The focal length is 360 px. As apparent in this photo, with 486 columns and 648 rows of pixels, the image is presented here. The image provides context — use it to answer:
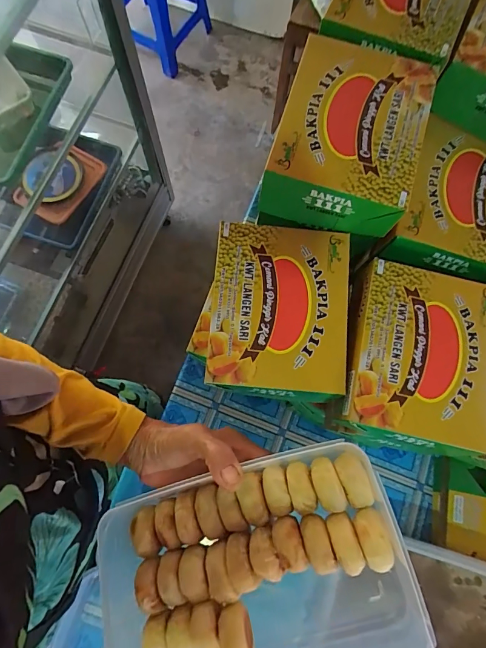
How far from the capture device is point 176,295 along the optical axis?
1352mm

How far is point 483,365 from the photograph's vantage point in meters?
0.325

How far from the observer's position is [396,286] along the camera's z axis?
336 millimetres

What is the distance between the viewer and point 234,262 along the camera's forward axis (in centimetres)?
34.0

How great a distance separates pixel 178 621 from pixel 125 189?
1.055 metres

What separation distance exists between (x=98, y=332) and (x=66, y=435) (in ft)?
2.797

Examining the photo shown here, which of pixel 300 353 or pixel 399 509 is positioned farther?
pixel 399 509

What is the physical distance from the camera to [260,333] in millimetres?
326

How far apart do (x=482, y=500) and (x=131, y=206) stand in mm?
1101

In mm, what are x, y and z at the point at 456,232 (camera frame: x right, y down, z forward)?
(205, -88, 350)

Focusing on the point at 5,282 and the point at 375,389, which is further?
the point at 5,282

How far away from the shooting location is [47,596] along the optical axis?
11.96 inches

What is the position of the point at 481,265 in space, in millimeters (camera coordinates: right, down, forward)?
(229, -56, 350)

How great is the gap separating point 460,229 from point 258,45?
56.95 inches

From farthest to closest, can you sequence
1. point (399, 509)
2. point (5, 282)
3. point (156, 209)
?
point (156, 209) → point (5, 282) → point (399, 509)

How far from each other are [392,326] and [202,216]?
1133 mm

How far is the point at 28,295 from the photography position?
1026mm

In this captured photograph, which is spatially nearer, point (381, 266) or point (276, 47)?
point (381, 266)

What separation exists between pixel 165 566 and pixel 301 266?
285 millimetres

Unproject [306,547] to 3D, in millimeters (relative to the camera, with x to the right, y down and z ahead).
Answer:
(48, 171, 278)

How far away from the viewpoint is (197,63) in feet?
5.063

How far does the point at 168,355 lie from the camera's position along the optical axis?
50.72 inches

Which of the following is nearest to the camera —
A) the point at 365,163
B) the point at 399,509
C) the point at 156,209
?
the point at 365,163
